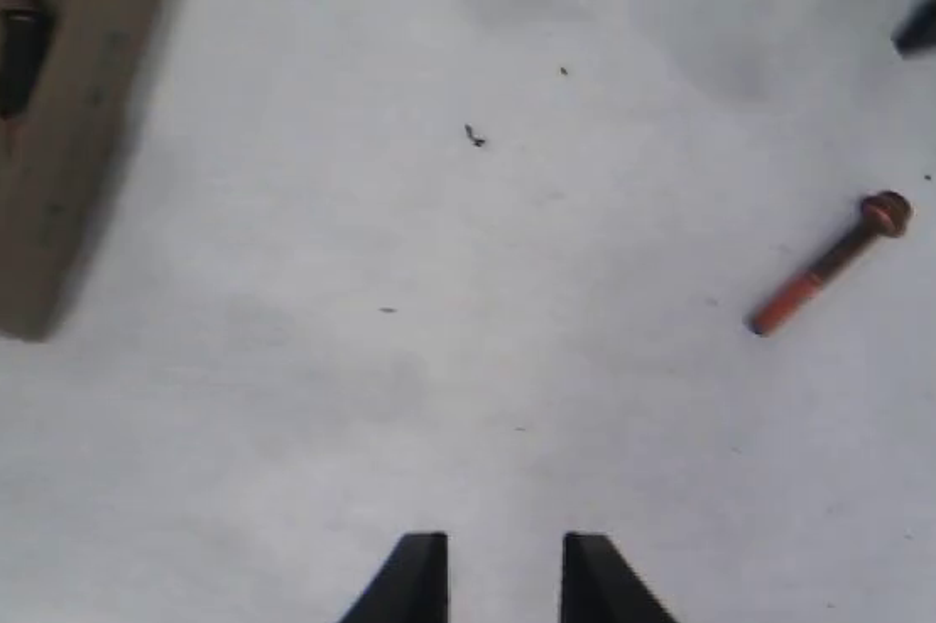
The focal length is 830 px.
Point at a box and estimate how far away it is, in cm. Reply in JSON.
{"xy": [53, 203], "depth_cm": 30.6}
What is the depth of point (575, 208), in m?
0.34
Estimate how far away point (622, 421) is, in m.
0.33
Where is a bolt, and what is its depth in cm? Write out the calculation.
Position in the image: (828, 264)
Edges: (749, 317), (905, 199)
Size in pixels = √((905 − 749)² + (317 − 199)²) = 196 px
True size ≈ 7.9 cm
Depth = focal length × true size ÷ size in pixels = 830 × 7.9 ÷ 196 = 33.5 cm
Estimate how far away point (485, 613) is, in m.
0.31
